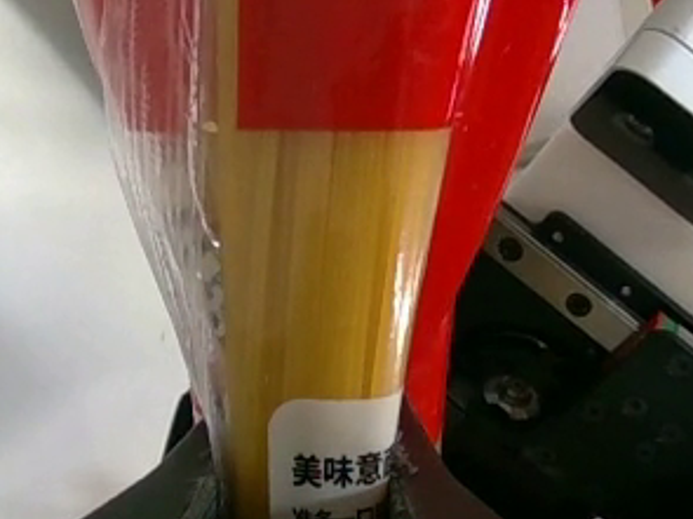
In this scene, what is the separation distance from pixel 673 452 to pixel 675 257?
0.045 m

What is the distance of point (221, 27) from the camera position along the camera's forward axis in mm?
93

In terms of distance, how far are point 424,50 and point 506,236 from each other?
0.405ft

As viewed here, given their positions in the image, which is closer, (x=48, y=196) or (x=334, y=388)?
(x=334, y=388)

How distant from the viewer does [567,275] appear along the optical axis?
20.9 cm

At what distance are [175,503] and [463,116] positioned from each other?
53 mm

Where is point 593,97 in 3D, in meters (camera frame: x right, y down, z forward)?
(0.050, -0.033, 0.189)

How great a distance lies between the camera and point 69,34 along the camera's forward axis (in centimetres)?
59.5

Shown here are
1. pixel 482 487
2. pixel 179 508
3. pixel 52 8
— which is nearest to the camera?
pixel 179 508

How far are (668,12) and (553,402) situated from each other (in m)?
0.097

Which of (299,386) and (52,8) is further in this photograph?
(52,8)

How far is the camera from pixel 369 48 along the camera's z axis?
3.63 inches

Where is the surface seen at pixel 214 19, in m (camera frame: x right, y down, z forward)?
(-0.013, -0.024, 0.093)

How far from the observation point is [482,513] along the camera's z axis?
0.303ft

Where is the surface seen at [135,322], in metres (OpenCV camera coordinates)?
(-0.139, 0.042, 0.608)

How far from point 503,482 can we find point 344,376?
0.152 metres

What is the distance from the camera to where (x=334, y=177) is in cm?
9.4

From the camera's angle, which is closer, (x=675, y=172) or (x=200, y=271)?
(x=200, y=271)

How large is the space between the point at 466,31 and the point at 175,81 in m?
0.031

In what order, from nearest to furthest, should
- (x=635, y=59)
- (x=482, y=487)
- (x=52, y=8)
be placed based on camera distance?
1. (x=635, y=59)
2. (x=482, y=487)
3. (x=52, y=8)

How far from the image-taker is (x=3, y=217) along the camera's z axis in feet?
1.634

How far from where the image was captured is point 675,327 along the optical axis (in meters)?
0.202

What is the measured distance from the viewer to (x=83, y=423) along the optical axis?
0.534m
